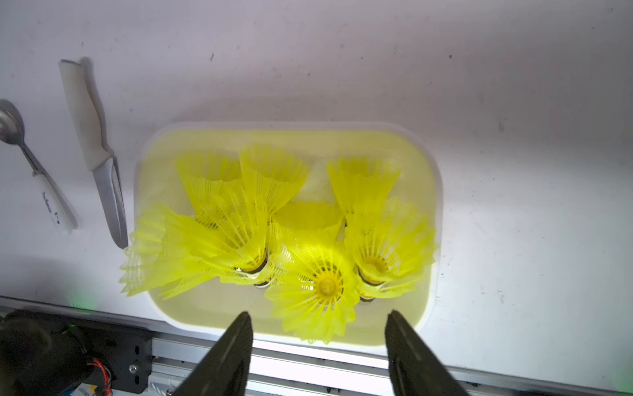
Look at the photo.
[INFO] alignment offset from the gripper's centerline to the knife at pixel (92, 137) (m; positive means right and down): (-0.249, -0.033)
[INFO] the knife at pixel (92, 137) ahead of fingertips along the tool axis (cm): 18.3
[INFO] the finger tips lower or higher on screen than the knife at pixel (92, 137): lower
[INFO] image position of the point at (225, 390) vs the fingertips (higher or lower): lower
